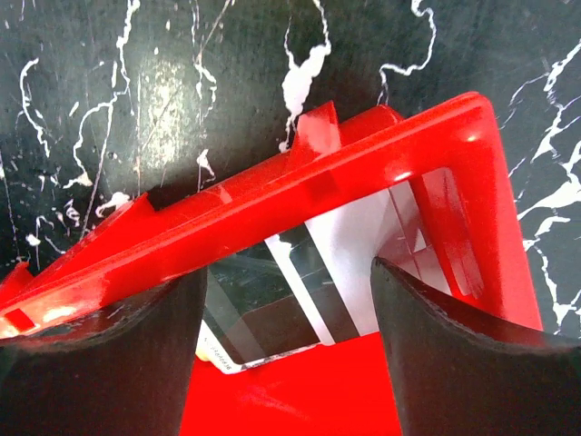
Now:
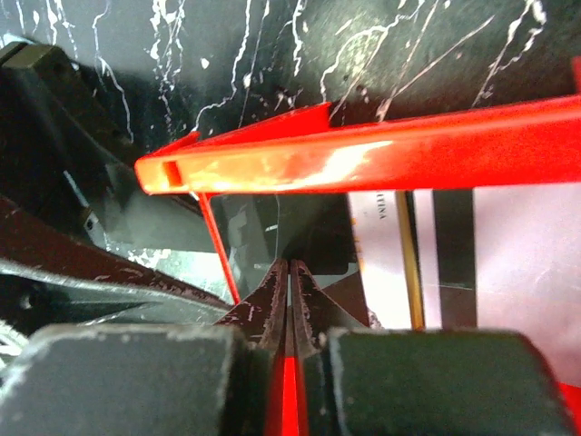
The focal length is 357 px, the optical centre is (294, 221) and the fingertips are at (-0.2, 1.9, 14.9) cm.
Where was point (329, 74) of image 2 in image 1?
[79, 149]
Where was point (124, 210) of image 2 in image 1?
out of view
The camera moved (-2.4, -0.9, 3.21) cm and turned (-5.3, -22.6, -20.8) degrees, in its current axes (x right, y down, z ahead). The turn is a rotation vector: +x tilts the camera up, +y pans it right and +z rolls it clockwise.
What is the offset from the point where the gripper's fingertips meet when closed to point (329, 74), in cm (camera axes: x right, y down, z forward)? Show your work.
Match in image 1: (79, 149)
Lens distortion: small
Corrected for the turn = (79, 149) rotated by (5.3, 22.6, 20.8) degrees = (275, 84)
Parallax in x = 275 - 329 = -54 px
Pixels from centre = 275 - 294 = -19 px
Depth = (focal length * move right - pixels from centre * move ahead) / parallax = (357 * (-2.4) - (-19) * 3.21) / (-54) = (-856.8 - (-60.99)) / (-54) = -795.81 / (-54) = 14.7 cm
Right of the camera = (x - centre x) * depth / focal length = (329 - 294) * 14.7 / 357 = 1.4 cm
Down from the camera = (y - centre y) * depth / focal length = (74 - 221) * 14.7 / 357 = -6.1 cm
From the fingertips = (right, down, depth) - fingertips = (1.4, -6.1, 14.7) - (-0.2, 1.9, 14.9) = (1.6, -8.0, -0.2) cm
Between the fingers? no
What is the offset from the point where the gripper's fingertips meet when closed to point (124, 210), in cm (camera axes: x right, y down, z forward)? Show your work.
Match in image 1: out of view, so can't triangulate
Estimated depth ≈ 17.3 cm
Right of the camera = (x - centre x) * depth / focal length = (124 - 294) * 17.3 / 357 = -8.2 cm
Down from the camera = (y - centre y) * depth / focal length = (210 - 221) * 17.3 / 357 = -0.5 cm
From the fingertips = (right, down, depth) - fingertips = (-8.2, -0.5, 17.3) - (-0.2, 1.9, 14.9) = (-8.0, -2.4, 2.4) cm
Between the fingers? no
